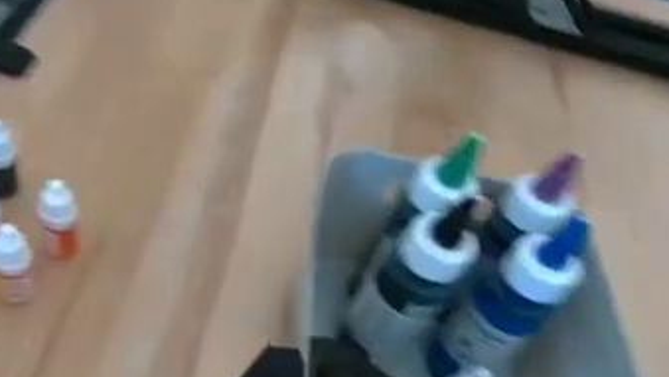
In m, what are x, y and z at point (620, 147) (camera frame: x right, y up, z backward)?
(0.226, 0.031, -0.554)

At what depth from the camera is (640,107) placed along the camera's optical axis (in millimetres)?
609

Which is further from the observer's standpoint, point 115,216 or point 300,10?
point 300,10

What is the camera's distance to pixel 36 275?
310mm

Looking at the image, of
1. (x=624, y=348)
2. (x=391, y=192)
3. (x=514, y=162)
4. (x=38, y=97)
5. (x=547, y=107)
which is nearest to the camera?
(x=624, y=348)

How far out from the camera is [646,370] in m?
0.392

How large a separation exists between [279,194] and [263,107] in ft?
0.277

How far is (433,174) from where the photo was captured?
0.299 meters

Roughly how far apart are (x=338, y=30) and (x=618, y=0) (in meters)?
0.350

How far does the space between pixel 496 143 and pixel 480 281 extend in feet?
0.727

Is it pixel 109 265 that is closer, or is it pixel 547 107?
pixel 109 265

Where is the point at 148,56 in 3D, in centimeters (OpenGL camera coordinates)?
(-13.7, 9.7, -46.5)

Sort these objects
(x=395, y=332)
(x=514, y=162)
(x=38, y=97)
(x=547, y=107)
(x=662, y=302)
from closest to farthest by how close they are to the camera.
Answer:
1. (x=395, y=332)
2. (x=38, y=97)
3. (x=662, y=302)
4. (x=514, y=162)
5. (x=547, y=107)

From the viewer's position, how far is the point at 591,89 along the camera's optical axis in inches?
23.81

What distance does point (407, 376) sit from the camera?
33.6 centimetres

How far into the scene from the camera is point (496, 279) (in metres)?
0.296

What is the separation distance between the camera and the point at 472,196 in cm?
28.9

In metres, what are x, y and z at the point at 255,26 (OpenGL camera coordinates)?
(-0.066, 0.131, -0.531)

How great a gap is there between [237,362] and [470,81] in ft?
1.124

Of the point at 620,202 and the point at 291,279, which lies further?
the point at 620,202

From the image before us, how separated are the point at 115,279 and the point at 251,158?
131mm

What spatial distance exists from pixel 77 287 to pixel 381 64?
0.321 metres

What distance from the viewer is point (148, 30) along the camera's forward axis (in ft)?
1.594
